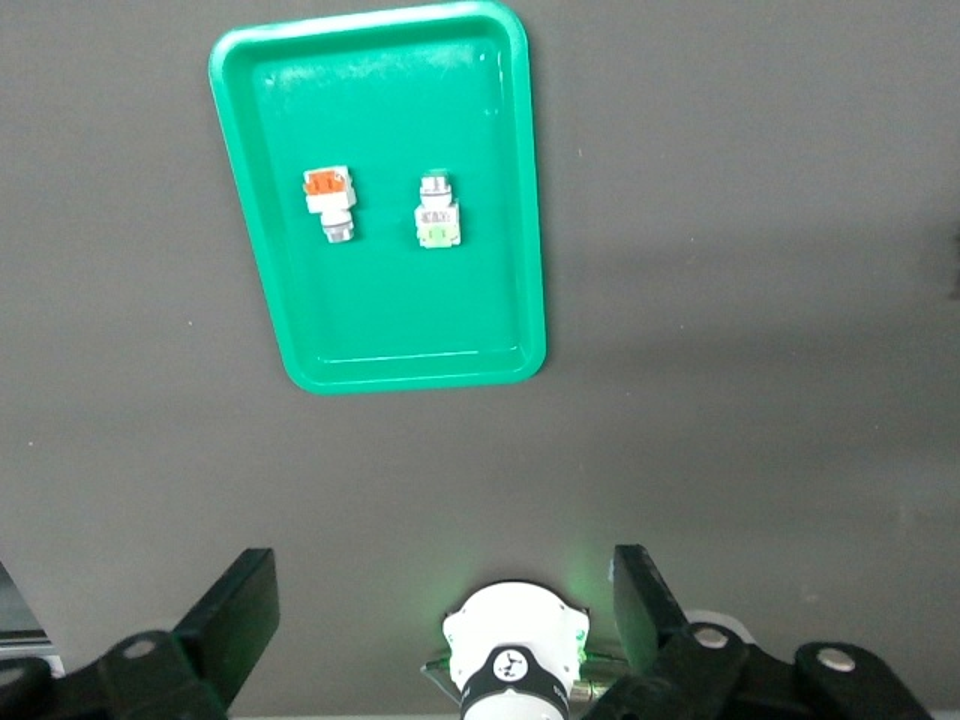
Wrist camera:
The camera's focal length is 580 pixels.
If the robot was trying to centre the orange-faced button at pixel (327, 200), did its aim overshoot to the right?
Yes
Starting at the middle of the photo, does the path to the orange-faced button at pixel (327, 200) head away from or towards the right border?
Away from
